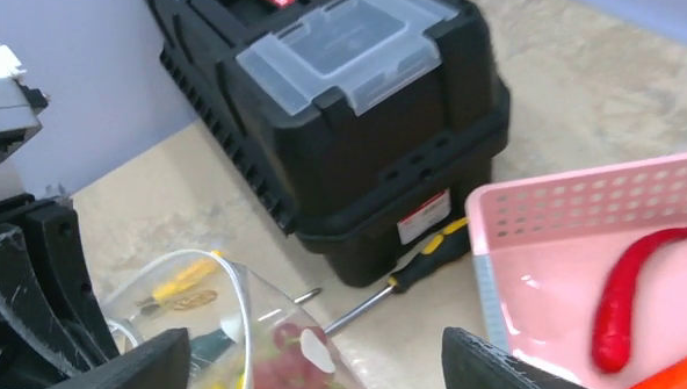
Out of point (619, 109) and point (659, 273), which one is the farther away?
point (619, 109)
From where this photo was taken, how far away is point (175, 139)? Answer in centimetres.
70.1
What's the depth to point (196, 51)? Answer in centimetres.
47.1
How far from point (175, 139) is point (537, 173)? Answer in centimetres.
47.3
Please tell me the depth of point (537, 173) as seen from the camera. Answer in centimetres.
51.5
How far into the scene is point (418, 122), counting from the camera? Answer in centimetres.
37.4
